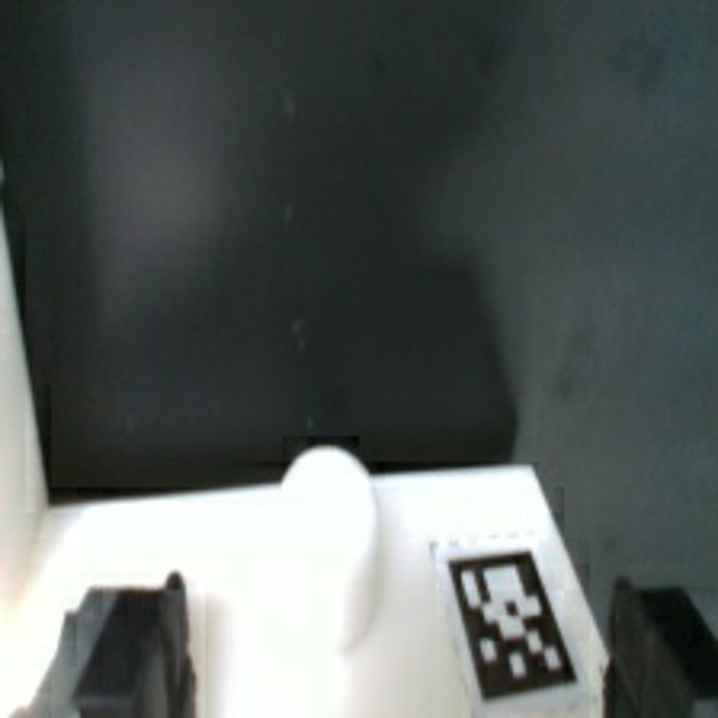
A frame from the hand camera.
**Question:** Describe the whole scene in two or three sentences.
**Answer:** Two dark gripper fingers reach in at the bottom corners over a bright white surface. A rounded white shape stands on or against that surface, and a black-and-white square-patterned marker is to its right. The area beyond is dark grey, with a few faint specks.

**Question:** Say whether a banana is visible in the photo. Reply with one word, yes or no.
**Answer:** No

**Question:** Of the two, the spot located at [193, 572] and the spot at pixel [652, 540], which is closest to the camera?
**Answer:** The closer one is the spot located at [193, 572].

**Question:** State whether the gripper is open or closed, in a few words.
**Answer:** The gripper is open.

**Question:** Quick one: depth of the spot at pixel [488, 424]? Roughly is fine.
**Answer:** Depth: 0.13 m.

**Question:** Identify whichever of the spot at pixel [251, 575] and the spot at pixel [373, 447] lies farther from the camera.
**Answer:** The spot at pixel [373, 447] lies farther out.

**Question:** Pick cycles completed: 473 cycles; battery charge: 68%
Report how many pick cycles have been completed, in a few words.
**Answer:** 473 cycles

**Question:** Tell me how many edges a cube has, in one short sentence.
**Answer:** A cube has twelve edges.

